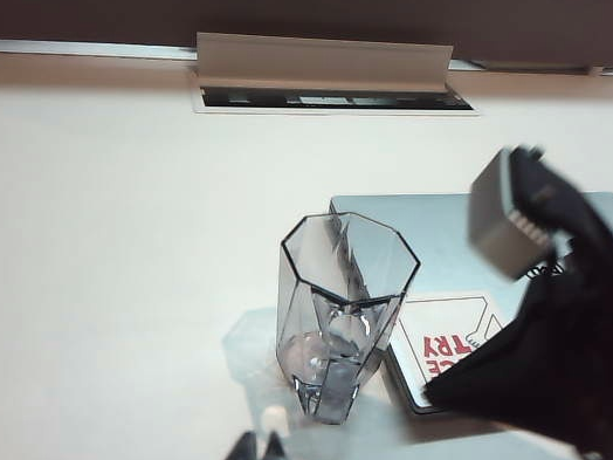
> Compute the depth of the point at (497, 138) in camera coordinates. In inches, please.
Depth: 26.8 in.
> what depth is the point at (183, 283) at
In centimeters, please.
It's 40.9 cm away.
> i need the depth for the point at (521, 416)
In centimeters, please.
24.8 cm from the camera.
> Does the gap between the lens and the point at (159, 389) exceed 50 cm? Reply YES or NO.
NO
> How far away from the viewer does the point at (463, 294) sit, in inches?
It's roughly 16.2 in from the lens.
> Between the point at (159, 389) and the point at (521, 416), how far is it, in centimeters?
Best guess: 21.2 cm.
